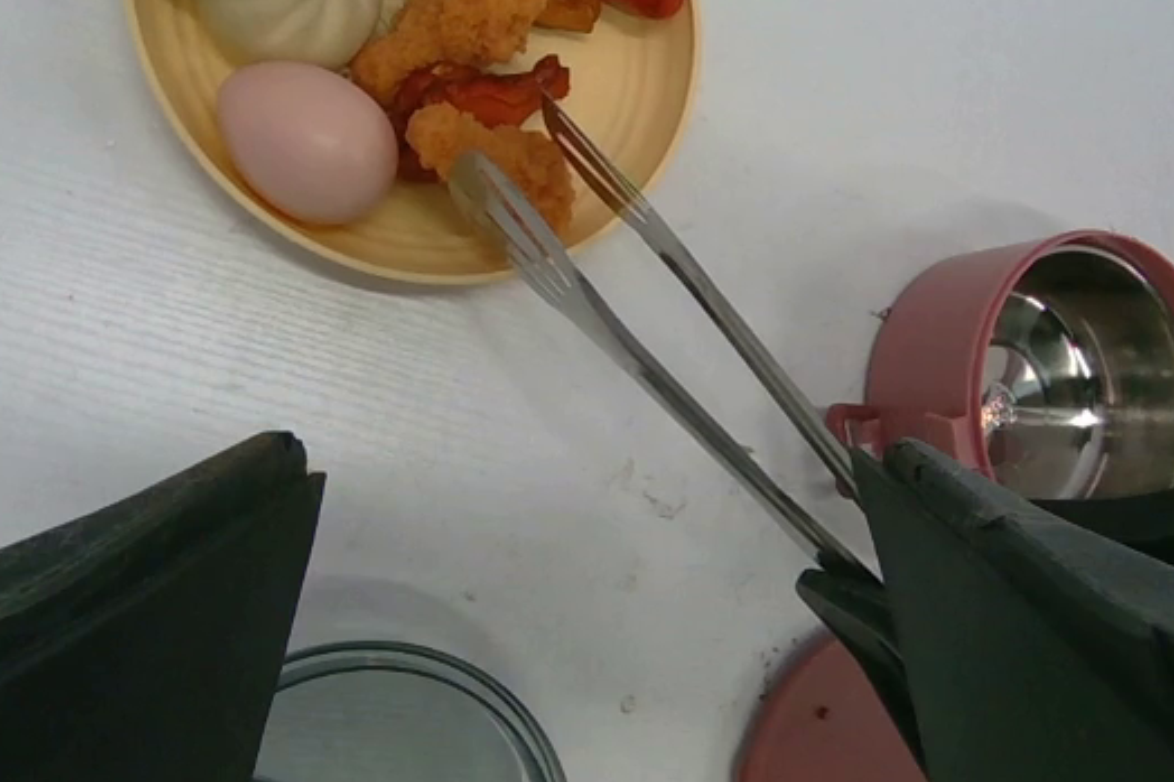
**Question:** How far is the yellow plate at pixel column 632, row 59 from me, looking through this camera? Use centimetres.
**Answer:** About 38.1 centimetres

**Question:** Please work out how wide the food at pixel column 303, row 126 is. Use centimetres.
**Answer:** About 5.9 centimetres

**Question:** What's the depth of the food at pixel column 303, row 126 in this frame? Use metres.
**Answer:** About 0.296 metres

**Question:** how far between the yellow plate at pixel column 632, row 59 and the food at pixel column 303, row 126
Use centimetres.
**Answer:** About 14.0 centimetres

